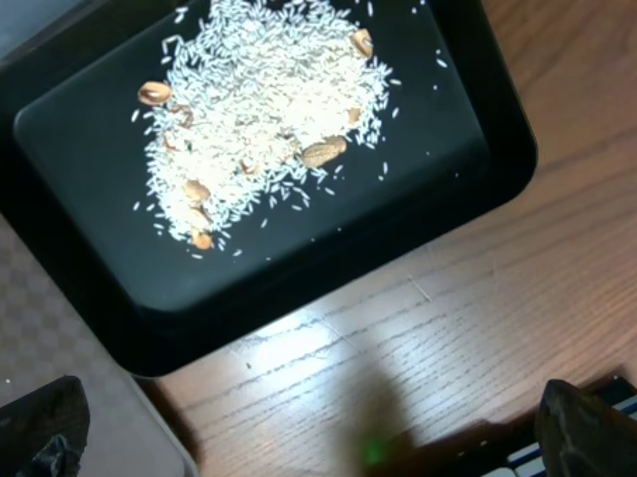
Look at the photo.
(1) What's the horizontal offset of the black tray located at <47, 140> from the tool tip in this view in centimetres? Roughly is fine. Spell it out.
Solution: left by sixteen centimetres
(2) In the gripper frame, how far must I translate up or down so I'm aligned with the black tray located at <47, 140> in centimetres? Roughly is fine. Spell it out.
Solution: up by two centimetres
(3) Looking down the gripper's axis, how far ahead of the tips is the black tray located at <47, 140> in centimetres? Roughly is fine. Spell it out.
Solution: twenty centimetres
